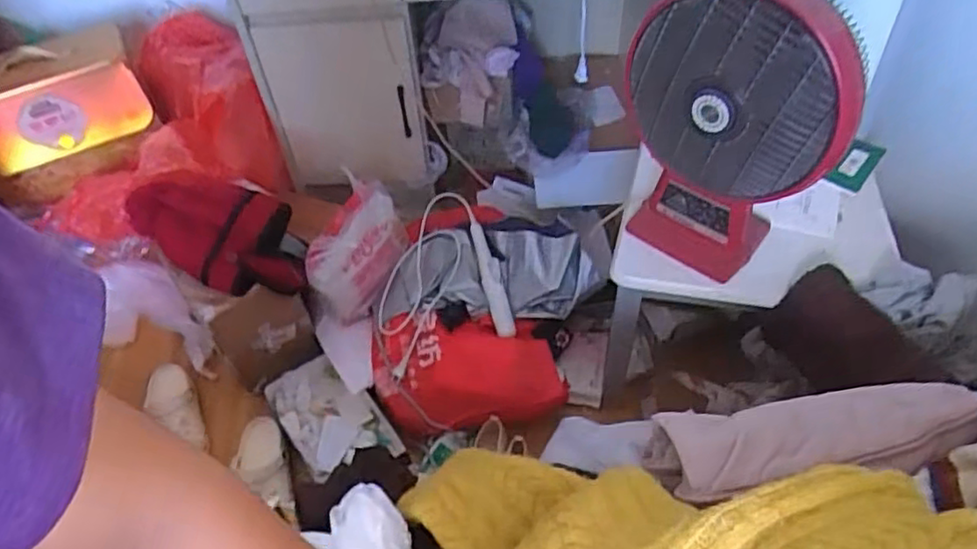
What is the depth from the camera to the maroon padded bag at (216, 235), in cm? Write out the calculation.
Opposite edges: (125, 205), (304, 265)
True size across the view ≈ 35.7 cm
Apparent size = √((304 - 125)² + (265 - 205)²) = 189 px
Focal length ≈ 670 px
Depth = focal length × true size / apparent size = 670 × 35.7 / 189 = 126.6 cm
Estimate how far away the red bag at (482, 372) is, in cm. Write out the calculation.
Opposite edges: (374, 388), (564, 378)
True size across the view ≈ 36.0 cm
Apparent size = √((564 - 374)² + (388 - 378)²) = 190 px
Depth = focal length × true size / apparent size = 670 × 36.0 / 190 = 126.9 cm
